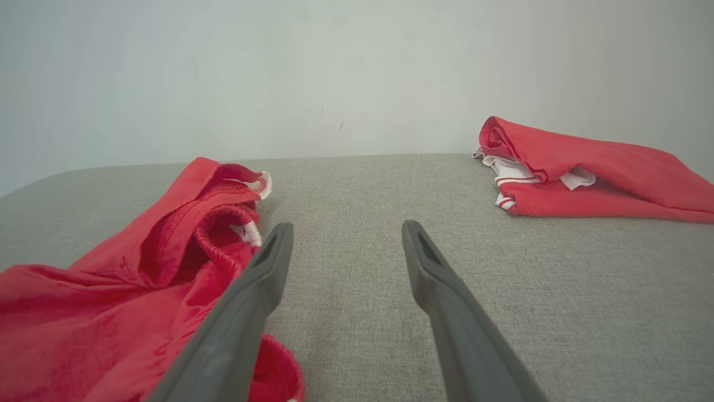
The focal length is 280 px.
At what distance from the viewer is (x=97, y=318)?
15.1 centimetres

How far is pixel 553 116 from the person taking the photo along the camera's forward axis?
0.482 meters

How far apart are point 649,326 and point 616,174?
146mm

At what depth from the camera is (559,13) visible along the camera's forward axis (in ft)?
1.316

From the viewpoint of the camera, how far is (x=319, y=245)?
0.742 feet

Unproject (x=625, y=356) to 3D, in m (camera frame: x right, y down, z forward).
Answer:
(0.147, 0.075, 0.141)

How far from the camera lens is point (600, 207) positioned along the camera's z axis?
9.17 inches

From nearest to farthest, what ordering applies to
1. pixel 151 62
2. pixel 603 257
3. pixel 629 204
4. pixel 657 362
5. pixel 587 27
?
pixel 657 362 < pixel 603 257 < pixel 629 204 < pixel 587 27 < pixel 151 62

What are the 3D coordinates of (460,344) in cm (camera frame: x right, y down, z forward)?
(2.4, 2.9, 6.4)

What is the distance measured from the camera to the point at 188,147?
0.594 m

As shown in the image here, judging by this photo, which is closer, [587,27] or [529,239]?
[529,239]

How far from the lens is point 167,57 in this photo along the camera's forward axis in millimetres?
499

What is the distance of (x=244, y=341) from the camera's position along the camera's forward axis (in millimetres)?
68

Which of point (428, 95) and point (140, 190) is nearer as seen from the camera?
point (140, 190)

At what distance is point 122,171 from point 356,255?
42.9 cm

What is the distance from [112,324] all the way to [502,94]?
0.585 metres

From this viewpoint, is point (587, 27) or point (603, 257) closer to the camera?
point (603, 257)

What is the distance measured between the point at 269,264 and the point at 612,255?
24.6 centimetres

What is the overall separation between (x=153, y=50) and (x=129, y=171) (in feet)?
0.865

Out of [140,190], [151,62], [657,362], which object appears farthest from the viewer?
[151,62]

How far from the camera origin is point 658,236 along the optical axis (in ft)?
0.694

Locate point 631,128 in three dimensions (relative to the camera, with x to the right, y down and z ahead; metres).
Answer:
(0.499, -0.170, 0.473)

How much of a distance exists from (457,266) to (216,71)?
557 mm
